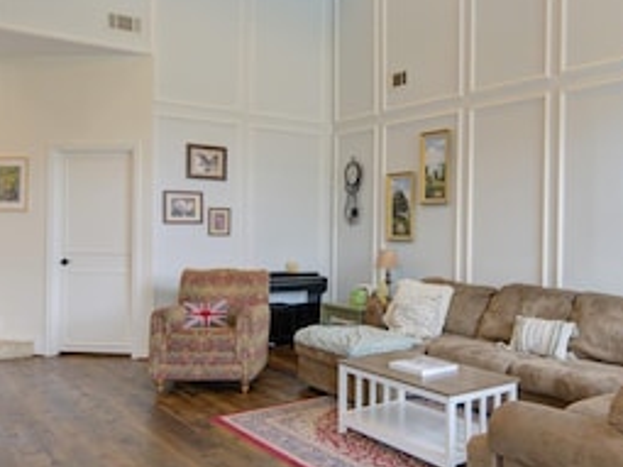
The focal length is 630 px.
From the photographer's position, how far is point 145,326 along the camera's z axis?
6.46 metres

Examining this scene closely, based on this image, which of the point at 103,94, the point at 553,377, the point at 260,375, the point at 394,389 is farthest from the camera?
the point at 103,94

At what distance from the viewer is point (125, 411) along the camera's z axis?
4609 millimetres

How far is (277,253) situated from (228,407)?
2696 millimetres

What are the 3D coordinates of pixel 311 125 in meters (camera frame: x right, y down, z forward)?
(0.06, -1.24, 7.37)

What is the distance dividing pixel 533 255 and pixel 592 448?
306 centimetres

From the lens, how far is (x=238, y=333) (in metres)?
5.10

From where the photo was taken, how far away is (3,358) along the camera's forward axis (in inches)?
251

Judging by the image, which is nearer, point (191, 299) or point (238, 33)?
point (191, 299)

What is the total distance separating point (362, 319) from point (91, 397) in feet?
7.81

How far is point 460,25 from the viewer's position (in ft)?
18.3

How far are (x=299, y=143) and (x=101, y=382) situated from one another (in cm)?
332

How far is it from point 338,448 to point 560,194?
8.47 feet

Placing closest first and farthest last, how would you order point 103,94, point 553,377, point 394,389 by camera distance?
point 553,377, point 394,389, point 103,94

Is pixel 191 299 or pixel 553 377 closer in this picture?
pixel 553 377

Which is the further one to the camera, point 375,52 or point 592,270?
point 375,52

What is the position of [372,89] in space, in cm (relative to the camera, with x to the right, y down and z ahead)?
(70, -154, 673)

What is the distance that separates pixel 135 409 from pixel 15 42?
3.62m

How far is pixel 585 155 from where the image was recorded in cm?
456

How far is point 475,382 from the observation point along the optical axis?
11.3 ft

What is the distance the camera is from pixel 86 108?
6.56m

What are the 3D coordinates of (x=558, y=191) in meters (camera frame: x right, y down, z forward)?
(1.96, -0.33, 4.76)

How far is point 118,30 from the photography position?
20.7 feet
